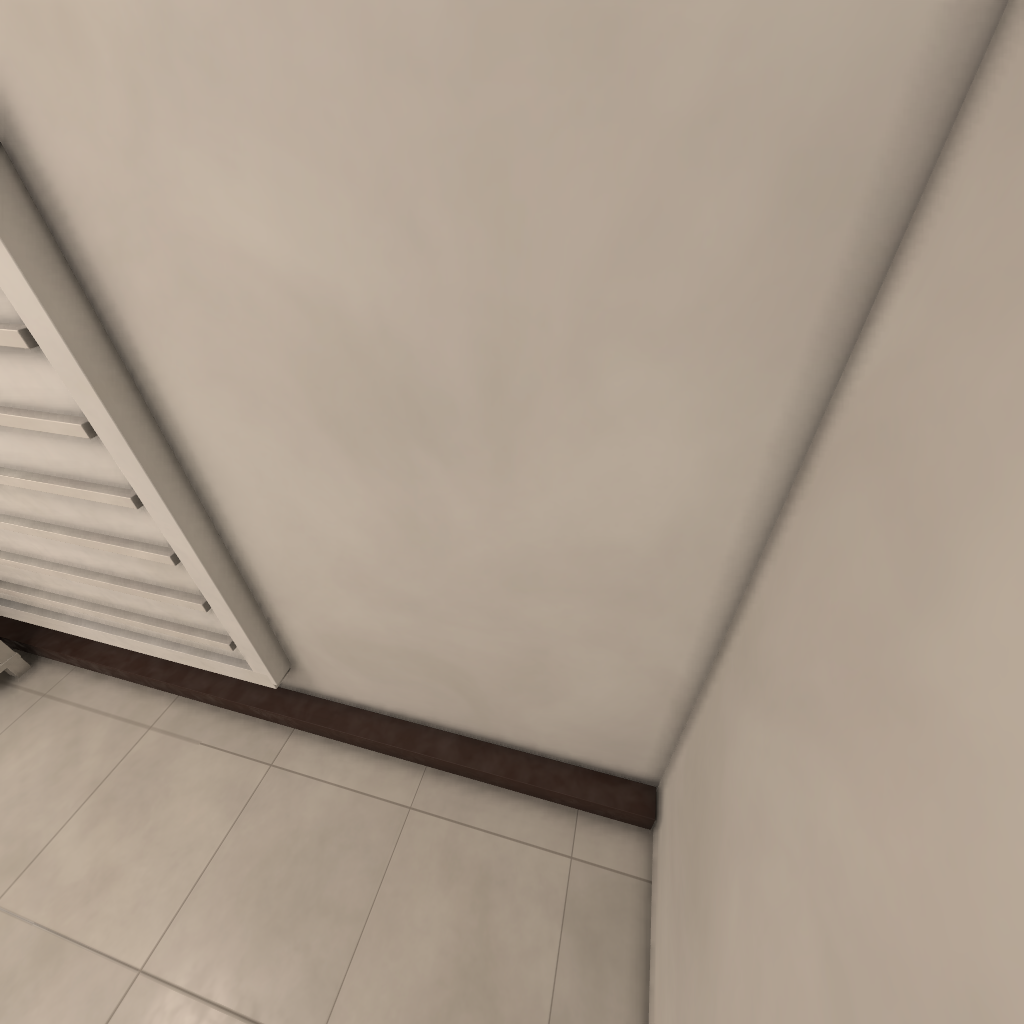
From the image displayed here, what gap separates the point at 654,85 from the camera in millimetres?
335

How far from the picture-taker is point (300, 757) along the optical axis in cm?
110.8

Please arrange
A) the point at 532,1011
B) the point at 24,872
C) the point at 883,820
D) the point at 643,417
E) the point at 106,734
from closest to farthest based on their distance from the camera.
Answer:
1. the point at 883,820
2. the point at 643,417
3. the point at 532,1011
4. the point at 24,872
5. the point at 106,734

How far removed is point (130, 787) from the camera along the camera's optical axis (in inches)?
41.82

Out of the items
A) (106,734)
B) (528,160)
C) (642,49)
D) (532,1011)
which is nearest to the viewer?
(642,49)

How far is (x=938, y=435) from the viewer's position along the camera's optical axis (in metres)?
0.278

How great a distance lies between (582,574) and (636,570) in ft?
0.251

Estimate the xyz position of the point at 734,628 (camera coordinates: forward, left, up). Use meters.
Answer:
(0.625, -0.302, -0.158)

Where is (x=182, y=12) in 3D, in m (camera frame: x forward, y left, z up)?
(0.381, 0.273, 0.414)

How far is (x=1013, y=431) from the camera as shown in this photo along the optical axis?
0.225m

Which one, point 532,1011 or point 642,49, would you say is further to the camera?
point 532,1011

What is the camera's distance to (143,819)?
1.011 metres

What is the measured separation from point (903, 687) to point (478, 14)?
0.539m

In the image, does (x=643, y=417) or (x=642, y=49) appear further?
(x=643, y=417)

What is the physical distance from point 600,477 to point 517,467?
10.3cm

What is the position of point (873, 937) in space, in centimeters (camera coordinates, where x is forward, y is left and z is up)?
(26.8, -21.1, -24.8)

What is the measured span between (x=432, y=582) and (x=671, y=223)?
585mm

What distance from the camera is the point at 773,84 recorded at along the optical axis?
1.049 ft

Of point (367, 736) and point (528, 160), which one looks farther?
point (367, 736)

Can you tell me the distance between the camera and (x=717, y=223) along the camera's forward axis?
0.375m

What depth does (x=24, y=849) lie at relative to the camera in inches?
38.24

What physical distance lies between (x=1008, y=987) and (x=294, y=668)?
1188 millimetres

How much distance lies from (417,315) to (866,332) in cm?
41.5
